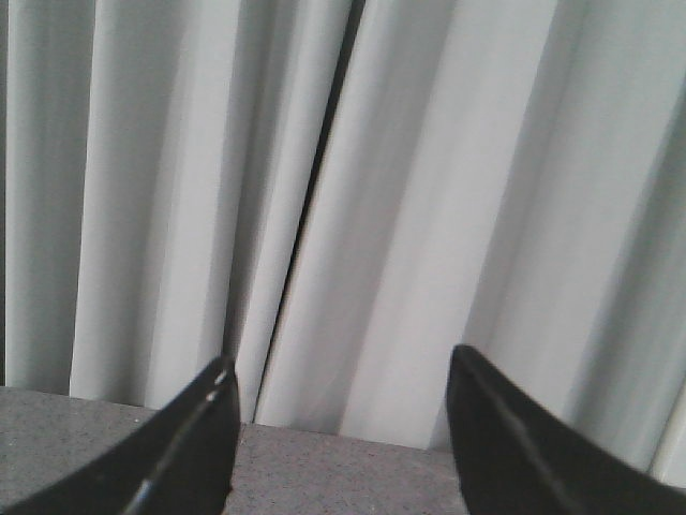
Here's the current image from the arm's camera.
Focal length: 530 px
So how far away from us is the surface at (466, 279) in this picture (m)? 0.634 metres.
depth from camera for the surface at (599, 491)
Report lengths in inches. 2.5 inches.
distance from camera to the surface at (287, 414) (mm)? 693 millimetres.
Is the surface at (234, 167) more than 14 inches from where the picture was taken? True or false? True.
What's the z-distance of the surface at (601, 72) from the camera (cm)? 59.8 centimetres.
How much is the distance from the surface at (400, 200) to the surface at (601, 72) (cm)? 26.5 centimetres.
